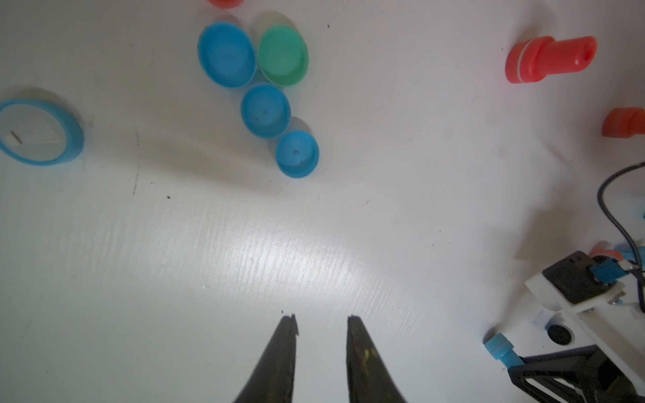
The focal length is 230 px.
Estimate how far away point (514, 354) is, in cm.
26.0
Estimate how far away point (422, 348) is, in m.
0.240
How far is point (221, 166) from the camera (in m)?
0.127
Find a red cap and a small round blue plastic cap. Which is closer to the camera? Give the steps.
Red cap: pixel (543, 56), depth ≈ 14.8 cm
Small round blue plastic cap: pixel (225, 45), depth ≈ 10.9 cm
Comparison: 10.9 < 14.8
Closer to the camera: small round blue plastic cap
